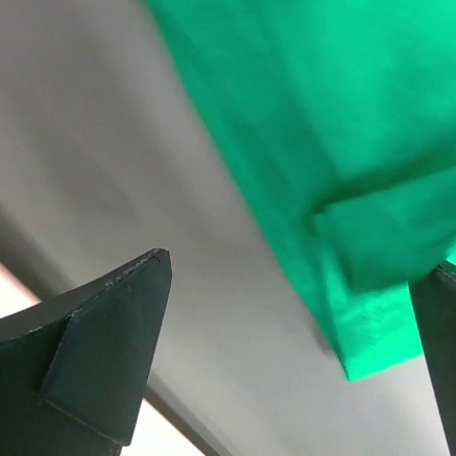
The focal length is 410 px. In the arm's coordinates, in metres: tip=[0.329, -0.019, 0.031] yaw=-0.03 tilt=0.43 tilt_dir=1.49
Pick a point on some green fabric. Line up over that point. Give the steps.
Green fabric: at (406, 111)
Going straight down, the gripper lands at: (287, 242)
Offset right in the picture ≈ 0.042 m
Offset up in the picture ≈ 0.050 m
Picture right, in the arm's axes = (cos(yaw), sin(yaw)) = (cos(-0.03), sin(-0.03)) = (1.000, -0.030)
Picture up, in the arm's axes = (-sin(yaw), cos(yaw)) = (0.030, 1.000)
Move = offset right · picture right + offset up · picture up = 0.042 · (1.000, -0.030) + 0.050 · (0.030, 1.000) = (0.044, 0.049) m
New position = tip + move = (0.329, -0.019) + (0.044, 0.049) = (0.373, 0.030) m
Length of the move = √(0.044² + 0.049²) = 0.066 m
Lined up before the move (within 0.02 m)? 0.066 ≥ 0.02, so no
